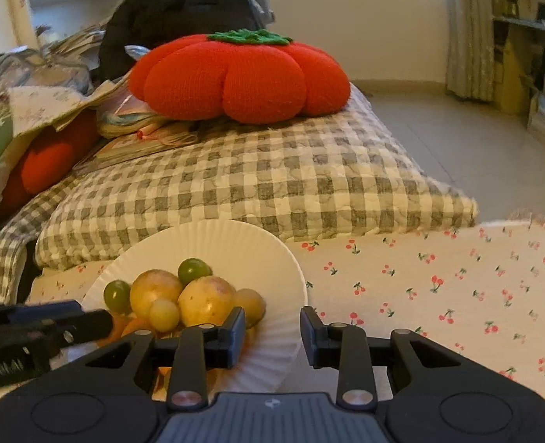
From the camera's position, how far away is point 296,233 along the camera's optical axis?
0.301 meters

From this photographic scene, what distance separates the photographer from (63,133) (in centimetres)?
46.3

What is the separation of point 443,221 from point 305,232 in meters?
0.157

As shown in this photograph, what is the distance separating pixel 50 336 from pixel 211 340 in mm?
86

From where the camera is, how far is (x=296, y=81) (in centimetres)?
35.3

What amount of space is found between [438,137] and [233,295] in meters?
1.486

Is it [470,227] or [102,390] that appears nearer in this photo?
[102,390]

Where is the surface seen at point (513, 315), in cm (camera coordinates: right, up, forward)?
(21.9, -7.8, 18.4)

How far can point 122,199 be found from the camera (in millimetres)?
332

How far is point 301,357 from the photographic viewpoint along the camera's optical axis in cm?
20.4

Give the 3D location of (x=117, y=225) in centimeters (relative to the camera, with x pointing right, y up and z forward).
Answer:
(-19.2, -0.1, 32.3)

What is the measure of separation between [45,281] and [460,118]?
2016 mm

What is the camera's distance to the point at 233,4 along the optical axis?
2.539 ft

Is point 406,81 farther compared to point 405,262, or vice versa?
point 406,81

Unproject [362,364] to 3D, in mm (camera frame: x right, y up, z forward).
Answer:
(24, -38, 68)

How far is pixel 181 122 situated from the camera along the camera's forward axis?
1.612 feet

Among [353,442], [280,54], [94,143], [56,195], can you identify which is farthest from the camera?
[94,143]

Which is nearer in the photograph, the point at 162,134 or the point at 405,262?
the point at 405,262

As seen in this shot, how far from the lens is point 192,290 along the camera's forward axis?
8.57 inches

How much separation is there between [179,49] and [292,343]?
0.439 meters

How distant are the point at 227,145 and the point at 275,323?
0.253m

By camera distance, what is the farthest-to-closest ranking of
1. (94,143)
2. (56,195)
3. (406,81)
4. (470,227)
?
(406,81) > (94,143) > (56,195) > (470,227)

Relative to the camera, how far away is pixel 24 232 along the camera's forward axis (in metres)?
0.354
